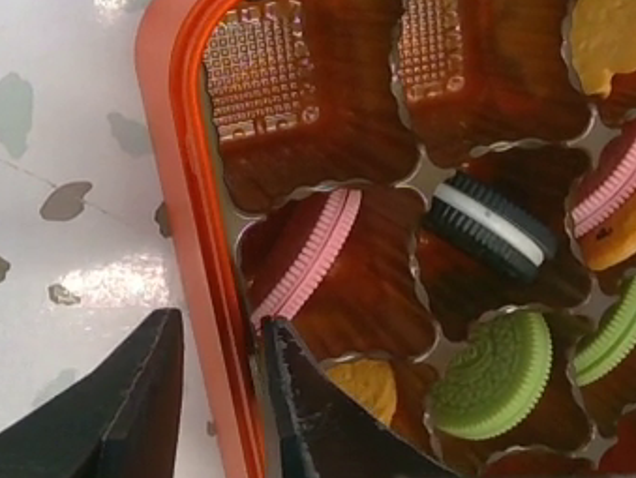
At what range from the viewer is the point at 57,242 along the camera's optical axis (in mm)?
183

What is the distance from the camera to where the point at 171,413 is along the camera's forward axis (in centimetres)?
9.1

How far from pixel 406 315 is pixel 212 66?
7.7 cm

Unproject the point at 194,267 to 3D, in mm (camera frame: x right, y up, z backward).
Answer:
(-27, -6, -155)

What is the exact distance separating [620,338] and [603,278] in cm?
2.1

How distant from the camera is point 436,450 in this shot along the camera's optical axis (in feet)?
0.641

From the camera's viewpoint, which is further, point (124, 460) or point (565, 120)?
point (565, 120)

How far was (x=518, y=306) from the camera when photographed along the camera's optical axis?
0.184m

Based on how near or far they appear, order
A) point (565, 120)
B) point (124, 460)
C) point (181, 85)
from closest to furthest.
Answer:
point (124, 460) → point (181, 85) → point (565, 120)

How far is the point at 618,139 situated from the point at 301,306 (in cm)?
8.8

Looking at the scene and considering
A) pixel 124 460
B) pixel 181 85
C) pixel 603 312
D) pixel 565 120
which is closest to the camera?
pixel 124 460

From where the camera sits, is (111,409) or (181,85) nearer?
(111,409)

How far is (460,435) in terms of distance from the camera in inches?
7.70

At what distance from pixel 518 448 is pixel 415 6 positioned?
120 mm

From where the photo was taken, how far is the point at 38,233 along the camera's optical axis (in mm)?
181

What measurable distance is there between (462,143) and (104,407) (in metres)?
0.105

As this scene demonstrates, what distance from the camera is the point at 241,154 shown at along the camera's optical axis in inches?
7.27

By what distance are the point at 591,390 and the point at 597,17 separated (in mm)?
102

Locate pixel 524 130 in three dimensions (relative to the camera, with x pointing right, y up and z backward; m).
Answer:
(0.048, 0.025, -0.173)

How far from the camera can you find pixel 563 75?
172 millimetres

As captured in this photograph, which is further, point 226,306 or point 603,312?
point 603,312

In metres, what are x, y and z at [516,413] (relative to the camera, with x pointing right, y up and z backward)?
(0.051, -0.045, -0.195)

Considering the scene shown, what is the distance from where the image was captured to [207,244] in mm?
135
